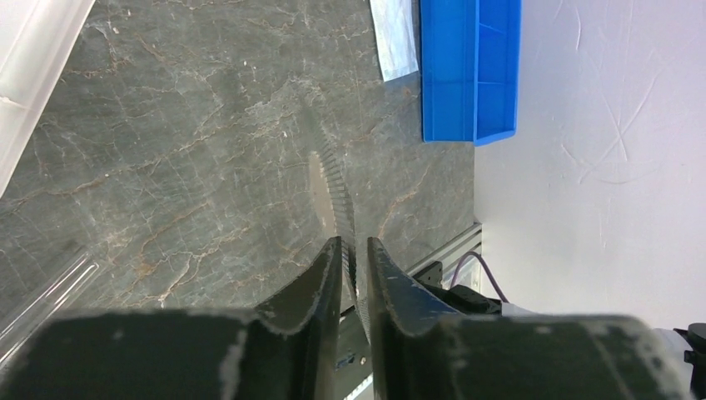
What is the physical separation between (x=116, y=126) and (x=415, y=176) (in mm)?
399

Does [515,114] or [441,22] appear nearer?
[441,22]

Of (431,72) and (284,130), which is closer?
(284,130)

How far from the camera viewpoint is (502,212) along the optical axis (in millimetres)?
761

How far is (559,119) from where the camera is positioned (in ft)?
2.156

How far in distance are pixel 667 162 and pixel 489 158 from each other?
0.288m

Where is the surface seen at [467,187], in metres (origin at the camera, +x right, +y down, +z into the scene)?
(0.217, -0.028, 0.717)

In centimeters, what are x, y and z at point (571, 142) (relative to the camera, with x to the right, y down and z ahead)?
(38.9, -10.6, 65.3)

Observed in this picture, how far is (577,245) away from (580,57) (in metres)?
0.343

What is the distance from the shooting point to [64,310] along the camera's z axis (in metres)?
0.228

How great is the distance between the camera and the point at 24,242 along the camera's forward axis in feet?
0.687

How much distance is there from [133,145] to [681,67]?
730mm

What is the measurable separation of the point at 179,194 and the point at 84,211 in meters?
0.062

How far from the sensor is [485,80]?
2.126 ft

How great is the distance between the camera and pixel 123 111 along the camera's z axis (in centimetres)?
24.1

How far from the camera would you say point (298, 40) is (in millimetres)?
350

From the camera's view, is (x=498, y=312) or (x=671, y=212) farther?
(x=671, y=212)

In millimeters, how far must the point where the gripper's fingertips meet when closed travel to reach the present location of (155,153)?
191

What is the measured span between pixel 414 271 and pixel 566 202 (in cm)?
34.0

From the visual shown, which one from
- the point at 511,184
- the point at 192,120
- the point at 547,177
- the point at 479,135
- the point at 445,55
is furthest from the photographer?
the point at 511,184

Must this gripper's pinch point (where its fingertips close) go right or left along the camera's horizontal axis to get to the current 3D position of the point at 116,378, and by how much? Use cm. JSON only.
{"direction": "left", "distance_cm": 1.8}

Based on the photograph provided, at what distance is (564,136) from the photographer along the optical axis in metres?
0.658

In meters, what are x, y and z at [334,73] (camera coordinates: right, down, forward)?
(-0.027, -0.139, 0.392)

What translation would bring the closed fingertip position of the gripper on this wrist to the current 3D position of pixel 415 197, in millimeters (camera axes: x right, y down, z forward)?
(89, -24, 409)

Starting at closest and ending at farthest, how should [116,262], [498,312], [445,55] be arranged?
1. [116,262]
2. [498,312]
3. [445,55]

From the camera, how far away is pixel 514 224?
2.466 ft

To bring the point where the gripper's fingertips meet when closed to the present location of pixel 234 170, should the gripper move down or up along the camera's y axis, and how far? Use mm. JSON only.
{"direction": "up", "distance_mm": 45}
